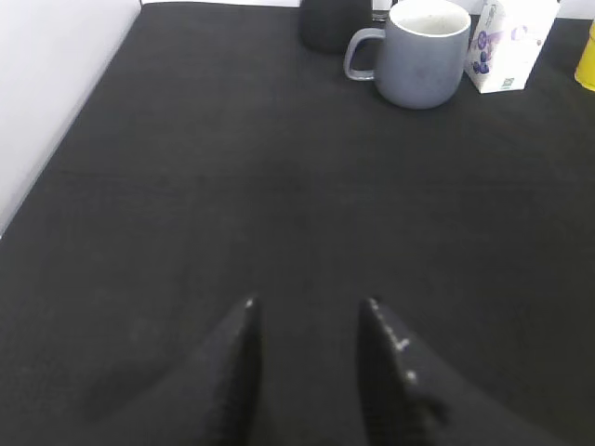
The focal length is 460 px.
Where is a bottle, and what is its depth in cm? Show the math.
Pixel: (329, 22)
Edges: (298, 26), (365, 26)
Size in pixels = 365 - 298 = 67 px
Real size: about 7.9 cm
Distance from the camera = focal length * real size / size in pixels = 460 * 7.9 / 67 = 54.2 cm
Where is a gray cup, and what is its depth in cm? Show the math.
Pixel: (418, 73)
Edges: (352, 38), (464, 62)
Size in pixels = sqrt((464 - 352)^2 + (62 - 38)^2) = 115 px
Real size: about 11.1 cm
Distance from the camera = focal length * real size / size in pixels = 460 * 11.1 / 115 = 44.4 cm
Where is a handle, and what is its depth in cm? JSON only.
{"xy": [368, 32], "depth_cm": 44.8}
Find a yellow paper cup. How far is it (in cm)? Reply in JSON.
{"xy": [586, 70], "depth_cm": 49.8}
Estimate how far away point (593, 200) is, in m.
0.386
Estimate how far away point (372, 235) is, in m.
0.356
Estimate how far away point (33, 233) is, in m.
0.354
